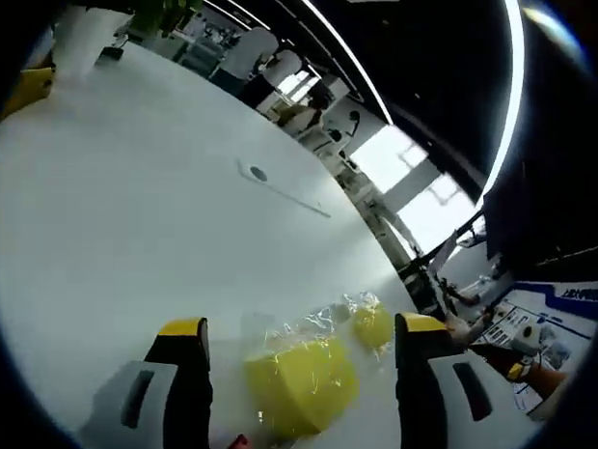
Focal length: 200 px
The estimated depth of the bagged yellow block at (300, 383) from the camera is 0.10 meters.
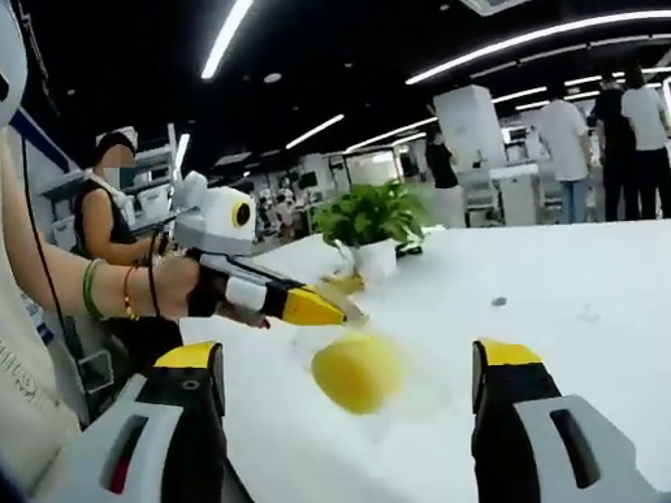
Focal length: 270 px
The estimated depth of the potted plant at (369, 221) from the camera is 0.80 meters.
